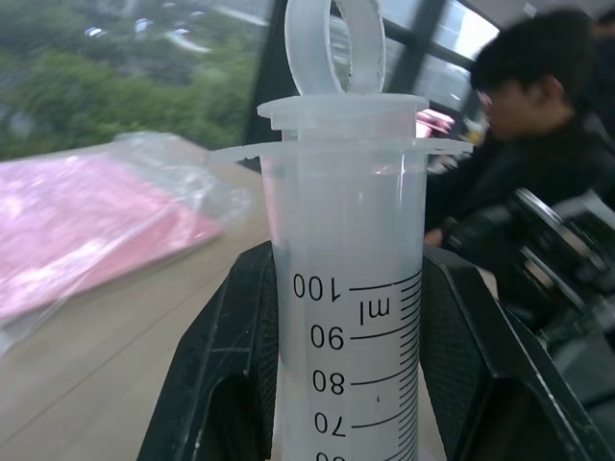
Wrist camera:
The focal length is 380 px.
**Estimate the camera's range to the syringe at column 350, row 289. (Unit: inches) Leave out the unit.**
3.0

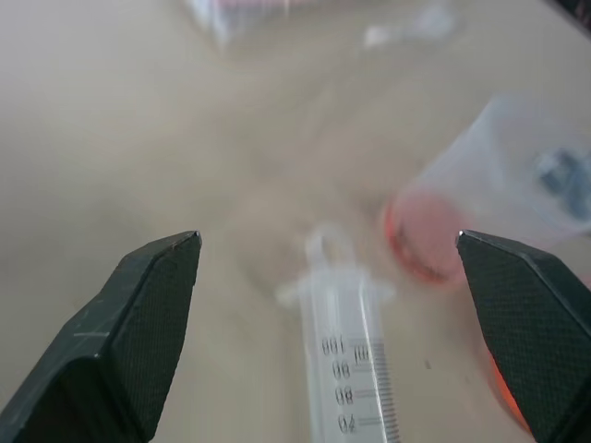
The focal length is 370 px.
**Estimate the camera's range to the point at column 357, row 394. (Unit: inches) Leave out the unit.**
5.3

